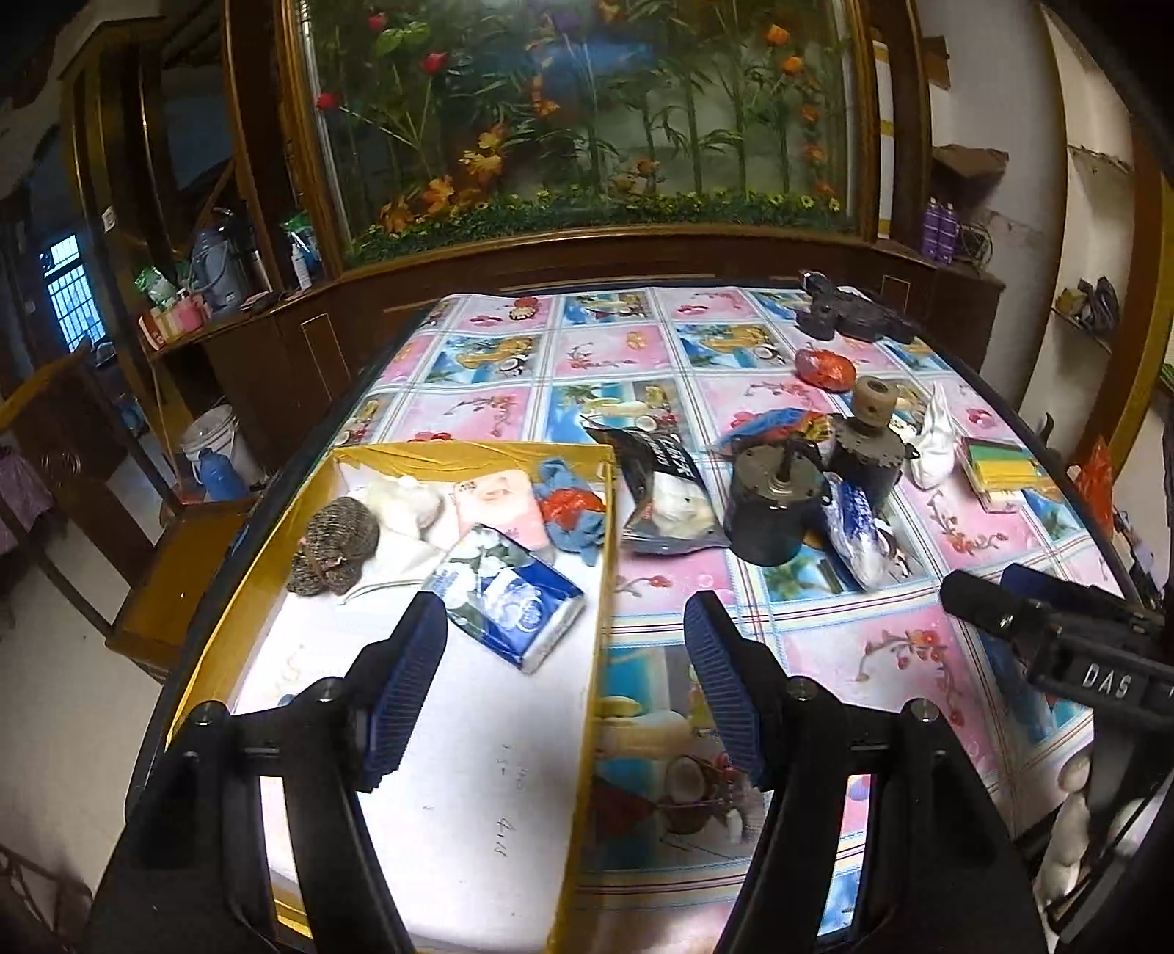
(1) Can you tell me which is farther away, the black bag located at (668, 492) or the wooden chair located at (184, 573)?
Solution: That's the wooden chair.
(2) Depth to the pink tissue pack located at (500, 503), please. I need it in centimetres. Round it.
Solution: It's about 29 cm away.
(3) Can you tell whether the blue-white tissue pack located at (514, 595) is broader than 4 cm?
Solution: yes
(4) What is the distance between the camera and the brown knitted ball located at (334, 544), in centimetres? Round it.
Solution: It's about 25 cm away.
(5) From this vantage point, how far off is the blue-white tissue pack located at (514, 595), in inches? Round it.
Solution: I'd estimate 9 in.
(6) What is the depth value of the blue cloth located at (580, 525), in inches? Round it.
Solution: I'd say 10 in.
